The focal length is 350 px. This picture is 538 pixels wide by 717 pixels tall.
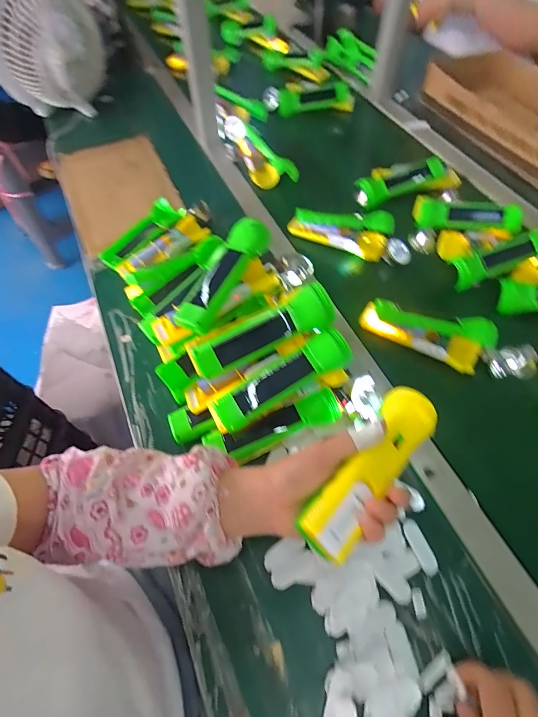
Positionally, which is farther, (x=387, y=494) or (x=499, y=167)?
(x=499, y=167)

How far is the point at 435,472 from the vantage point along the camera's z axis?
425mm

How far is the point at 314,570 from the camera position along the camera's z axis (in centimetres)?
37.0

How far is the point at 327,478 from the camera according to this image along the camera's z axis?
29.4 centimetres

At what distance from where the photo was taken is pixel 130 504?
31.5cm

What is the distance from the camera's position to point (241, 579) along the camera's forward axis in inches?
14.71

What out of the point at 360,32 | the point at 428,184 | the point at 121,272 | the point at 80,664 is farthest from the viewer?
the point at 360,32

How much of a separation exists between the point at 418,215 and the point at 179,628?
28.07 inches

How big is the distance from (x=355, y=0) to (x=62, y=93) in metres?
0.86

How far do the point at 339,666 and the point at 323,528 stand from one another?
0.580 ft

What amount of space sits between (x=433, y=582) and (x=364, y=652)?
0.323ft

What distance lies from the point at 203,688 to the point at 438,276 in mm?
637

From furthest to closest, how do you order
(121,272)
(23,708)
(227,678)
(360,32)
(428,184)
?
(360,32)
(428,184)
(121,272)
(227,678)
(23,708)

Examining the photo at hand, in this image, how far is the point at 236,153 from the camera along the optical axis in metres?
0.71

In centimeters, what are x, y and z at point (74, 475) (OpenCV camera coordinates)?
(-18.1, 10.9, 33.1)

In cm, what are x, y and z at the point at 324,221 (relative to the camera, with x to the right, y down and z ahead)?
(9.6, -23.6, 61.1)

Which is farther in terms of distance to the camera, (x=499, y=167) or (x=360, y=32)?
(x=360, y=32)

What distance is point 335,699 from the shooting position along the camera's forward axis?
318 millimetres

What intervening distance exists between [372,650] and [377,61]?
3.421 ft

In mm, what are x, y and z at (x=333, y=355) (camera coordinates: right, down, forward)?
(74, -3, 404)

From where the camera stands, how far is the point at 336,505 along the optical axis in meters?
0.27

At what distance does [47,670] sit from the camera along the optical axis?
0.708 feet

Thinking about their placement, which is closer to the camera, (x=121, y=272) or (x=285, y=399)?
(x=285, y=399)
